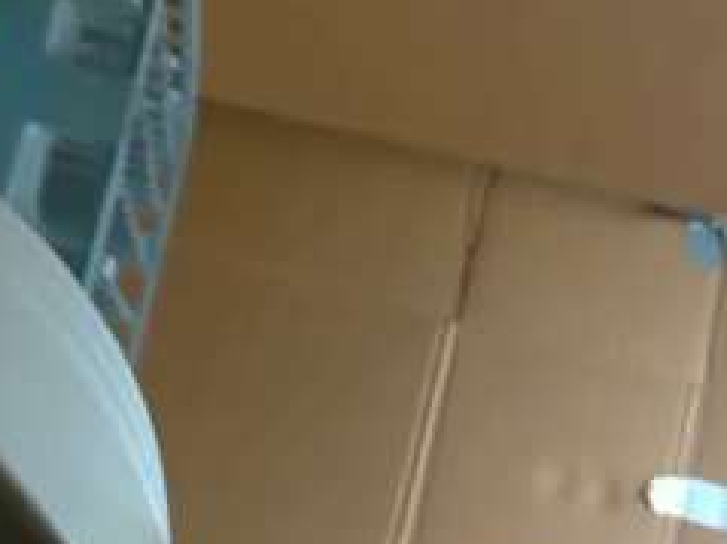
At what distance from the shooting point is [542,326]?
4.057ft

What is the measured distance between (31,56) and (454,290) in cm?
81.6

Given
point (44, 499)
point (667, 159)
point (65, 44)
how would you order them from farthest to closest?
point (667, 159), point (65, 44), point (44, 499)

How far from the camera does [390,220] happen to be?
1217 mm

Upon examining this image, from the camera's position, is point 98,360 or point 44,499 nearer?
point 44,499

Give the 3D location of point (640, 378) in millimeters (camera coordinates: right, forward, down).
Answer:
(320, 1257, 128)

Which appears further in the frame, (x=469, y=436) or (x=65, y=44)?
(x=469, y=436)

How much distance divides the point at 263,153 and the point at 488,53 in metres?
0.337

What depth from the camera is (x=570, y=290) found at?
1.252m

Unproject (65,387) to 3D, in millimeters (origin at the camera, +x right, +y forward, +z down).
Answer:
(-26, 83, 10)

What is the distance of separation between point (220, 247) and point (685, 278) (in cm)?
56.6

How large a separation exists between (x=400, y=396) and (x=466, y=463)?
0.109 meters

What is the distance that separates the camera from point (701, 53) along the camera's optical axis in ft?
3.000

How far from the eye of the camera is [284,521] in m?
1.126

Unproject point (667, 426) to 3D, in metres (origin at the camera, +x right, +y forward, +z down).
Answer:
(0.352, 1.256, 0.186)

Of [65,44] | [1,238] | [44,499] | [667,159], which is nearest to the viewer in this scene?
[44,499]

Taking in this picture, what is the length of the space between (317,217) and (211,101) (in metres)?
0.188

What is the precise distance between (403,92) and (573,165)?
0.251 m

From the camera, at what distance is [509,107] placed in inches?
41.88

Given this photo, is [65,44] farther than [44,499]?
Yes

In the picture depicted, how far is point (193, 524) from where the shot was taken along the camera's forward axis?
110.2 cm

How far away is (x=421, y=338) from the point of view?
120.0cm

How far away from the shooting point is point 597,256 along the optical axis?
1.266 meters
